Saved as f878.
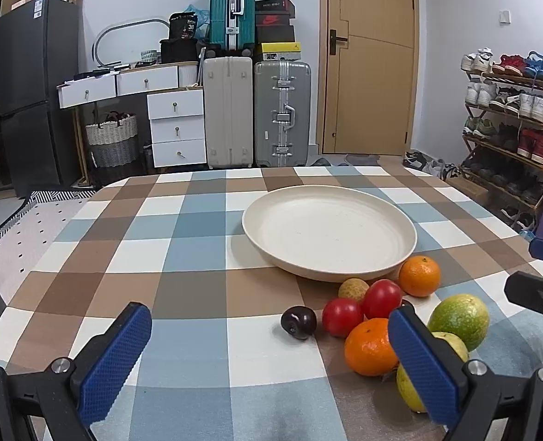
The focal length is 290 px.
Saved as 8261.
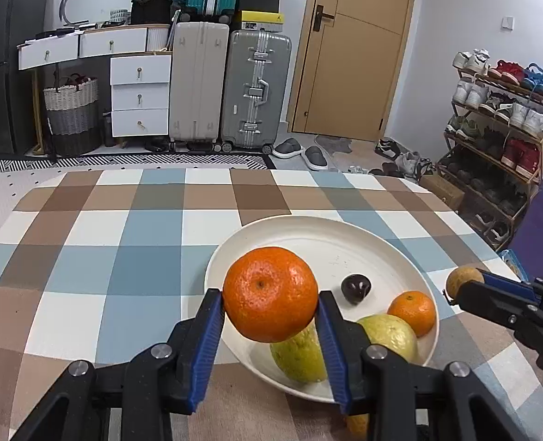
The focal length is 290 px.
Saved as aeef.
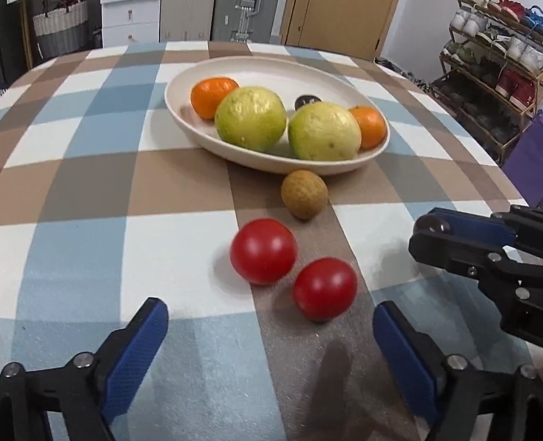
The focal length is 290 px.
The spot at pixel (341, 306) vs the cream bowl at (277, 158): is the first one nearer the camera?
yes
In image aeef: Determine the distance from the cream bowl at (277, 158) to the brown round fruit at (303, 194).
The brown round fruit at (303, 194) lies at a distance from the cream bowl at (277, 158) of about 27 millimetres.
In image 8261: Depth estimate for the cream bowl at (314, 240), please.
The depth at the cream bowl at (314, 240) is 294 millimetres.
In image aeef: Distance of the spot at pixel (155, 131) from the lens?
The distance from the camera to the spot at pixel (155, 131) is 210 millimetres.
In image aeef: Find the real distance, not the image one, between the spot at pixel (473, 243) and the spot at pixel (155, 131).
Straight-line distance, the spot at pixel (473, 243) to the spot at pixel (155, 131): 232 millimetres.
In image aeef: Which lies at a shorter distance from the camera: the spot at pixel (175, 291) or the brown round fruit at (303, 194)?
Comparing the spot at pixel (175, 291) with the brown round fruit at (303, 194), the nearer to the camera is the spot at pixel (175, 291).
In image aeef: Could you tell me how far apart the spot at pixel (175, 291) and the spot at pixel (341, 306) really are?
The segment joining the spot at pixel (175, 291) and the spot at pixel (341, 306) has a length of 79 millimetres.
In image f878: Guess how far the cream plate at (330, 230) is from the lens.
Seen from the camera, the cream plate at (330, 230) lies at a depth of 338 millimetres.
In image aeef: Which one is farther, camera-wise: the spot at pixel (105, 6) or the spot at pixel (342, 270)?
Of the spot at pixel (105, 6) and the spot at pixel (342, 270), the one farther from the camera is the spot at pixel (105, 6).
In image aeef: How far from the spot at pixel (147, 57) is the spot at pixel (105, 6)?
The distance from the spot at pixel (105, 6) to the spot at pixel (147, 57) is 1317 millimetres.
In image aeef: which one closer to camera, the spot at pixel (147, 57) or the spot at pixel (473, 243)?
Depth-wise, of the spot at pixel (147, 57) and the spot at pixel (473, 243), the nearer is the spot at pixel (473, 243).
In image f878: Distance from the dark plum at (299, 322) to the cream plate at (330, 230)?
As the crow flies, the cream plate at (330, 230) to the dark plum at (299, 322) is 166 millimetres.
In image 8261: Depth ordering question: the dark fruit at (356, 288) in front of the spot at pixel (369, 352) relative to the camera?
no
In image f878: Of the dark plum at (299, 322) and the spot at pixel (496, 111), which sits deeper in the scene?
Between the spot at pixel (496, 111) and the dark plum at (299, 322), the one that lies farther from the camera is the spot at pixel (496, 111).
